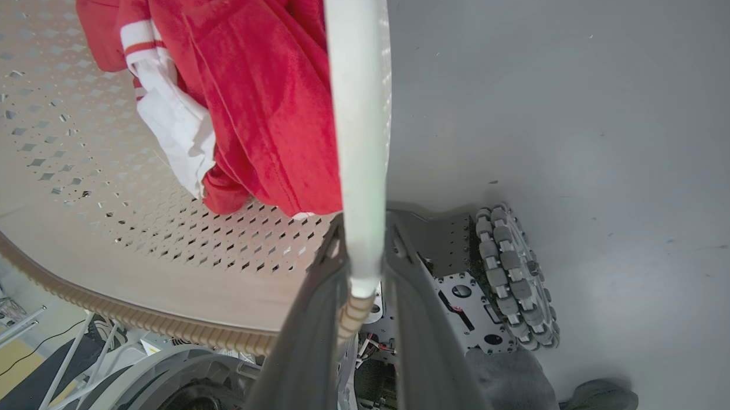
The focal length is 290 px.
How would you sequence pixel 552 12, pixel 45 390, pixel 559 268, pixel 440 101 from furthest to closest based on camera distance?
pixel 45 390, pixel 559 268, pixel 440 101, pixel 552 12

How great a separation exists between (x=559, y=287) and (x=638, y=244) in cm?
14.6

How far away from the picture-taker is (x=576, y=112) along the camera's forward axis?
394mm

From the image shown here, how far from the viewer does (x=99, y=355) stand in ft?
3.75

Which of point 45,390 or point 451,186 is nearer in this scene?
point 451,186

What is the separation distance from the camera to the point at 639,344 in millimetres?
555

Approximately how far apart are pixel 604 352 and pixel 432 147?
1.865ft

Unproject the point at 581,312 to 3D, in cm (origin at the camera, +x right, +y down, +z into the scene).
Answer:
(42.2, 21.0, 55.8)

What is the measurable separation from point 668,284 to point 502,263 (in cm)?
37.9

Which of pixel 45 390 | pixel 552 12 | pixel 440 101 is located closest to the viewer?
pixel 552 12

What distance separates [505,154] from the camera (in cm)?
45.1

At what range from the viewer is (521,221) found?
0.50 m

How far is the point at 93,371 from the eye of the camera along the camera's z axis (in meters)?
1.12

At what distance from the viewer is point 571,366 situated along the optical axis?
0.64m

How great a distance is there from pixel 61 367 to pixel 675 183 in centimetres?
185.4

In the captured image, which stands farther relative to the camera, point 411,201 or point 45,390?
point 45,390

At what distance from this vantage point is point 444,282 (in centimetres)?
40.6

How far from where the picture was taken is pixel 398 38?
411mm

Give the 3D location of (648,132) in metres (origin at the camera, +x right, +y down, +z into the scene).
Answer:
(0.382, -0.098, 0.381)

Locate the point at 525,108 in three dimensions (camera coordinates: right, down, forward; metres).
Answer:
(0.227, -0.138, 0.409)

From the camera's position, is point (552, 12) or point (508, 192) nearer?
point (552, 12)

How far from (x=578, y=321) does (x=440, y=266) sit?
379 millimetres

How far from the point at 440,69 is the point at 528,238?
0.33m
